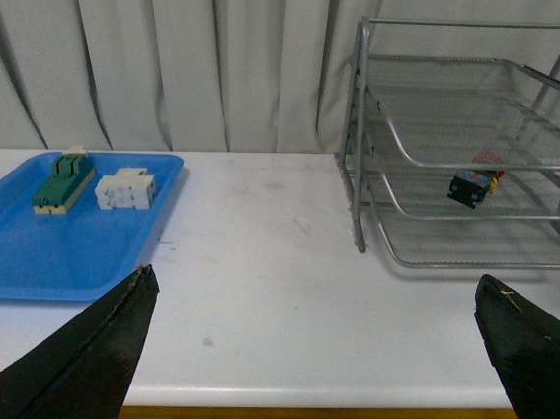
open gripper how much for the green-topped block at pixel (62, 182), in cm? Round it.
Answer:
6 centimetres wide.
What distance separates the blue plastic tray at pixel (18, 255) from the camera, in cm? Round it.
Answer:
It's about 50 centimetres away.
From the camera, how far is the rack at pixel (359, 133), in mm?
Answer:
Around 511 millimetres.
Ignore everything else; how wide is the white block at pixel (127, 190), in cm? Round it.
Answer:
It's about 8 centimetres across.
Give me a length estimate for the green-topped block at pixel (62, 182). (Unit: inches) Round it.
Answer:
Looks like 5 inches.
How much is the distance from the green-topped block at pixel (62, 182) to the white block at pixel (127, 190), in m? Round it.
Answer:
It comes to 0.11 metres.
